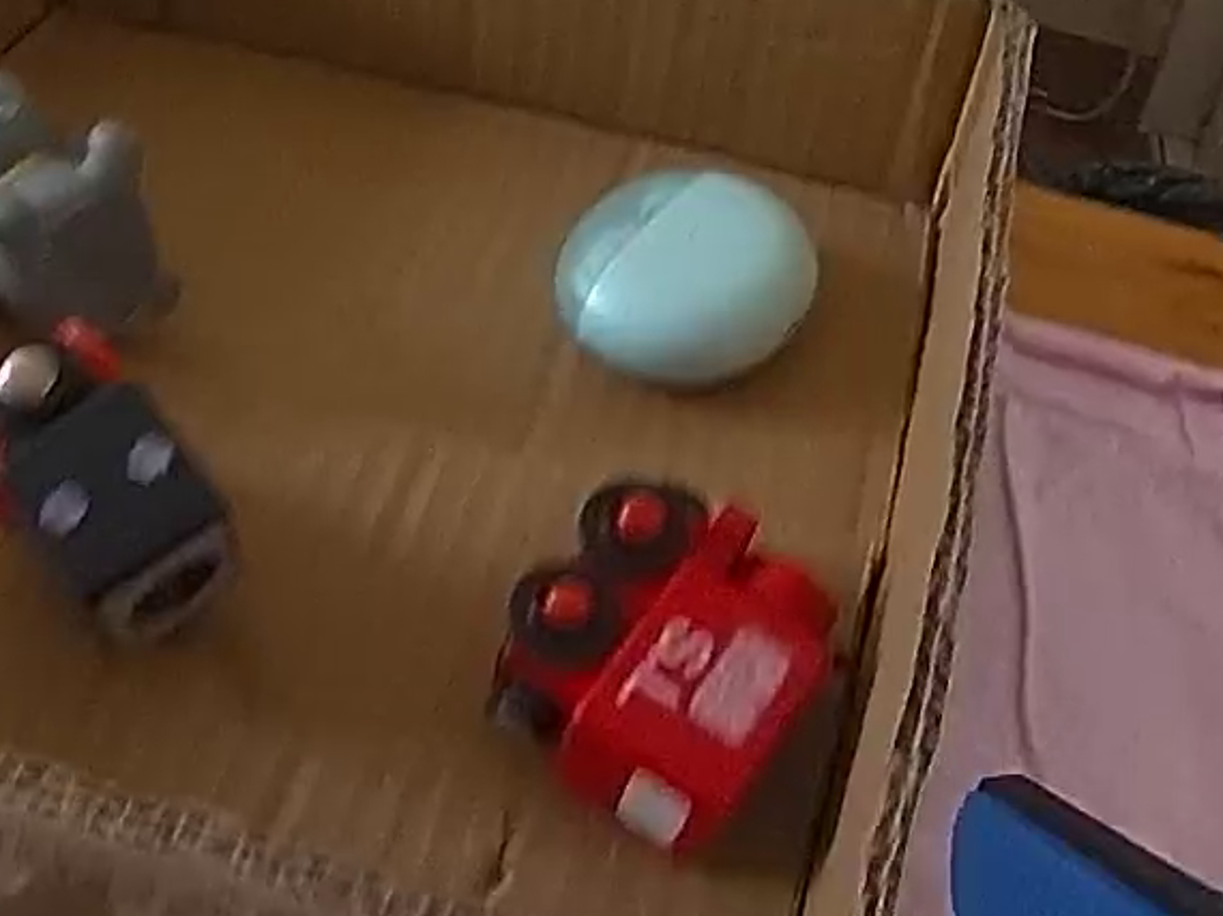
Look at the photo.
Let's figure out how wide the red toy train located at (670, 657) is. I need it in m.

I'd estimate 0.048 meters.

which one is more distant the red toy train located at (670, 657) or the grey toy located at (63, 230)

the grey toy

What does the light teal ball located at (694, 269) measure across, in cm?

I'd put it at 5.4 centimeters.

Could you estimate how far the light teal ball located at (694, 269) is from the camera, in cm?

Close to 32.2 centimeters.

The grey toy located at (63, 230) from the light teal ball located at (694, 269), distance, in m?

About 0.126 meters.

